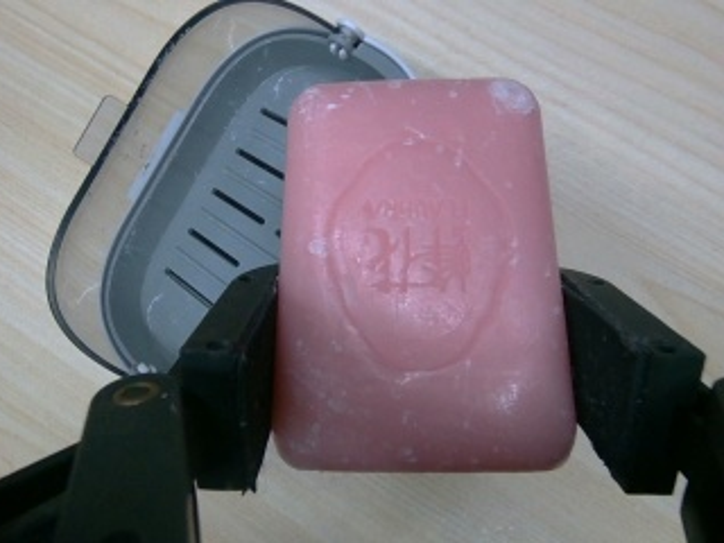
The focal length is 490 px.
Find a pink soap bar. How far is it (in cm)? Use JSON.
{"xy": [421, 388], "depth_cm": 7.9}
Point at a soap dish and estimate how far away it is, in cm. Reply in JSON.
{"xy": [170, 220], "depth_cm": 17.2}
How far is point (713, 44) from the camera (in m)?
0.183
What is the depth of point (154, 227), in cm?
16.9
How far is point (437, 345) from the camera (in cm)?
8.0
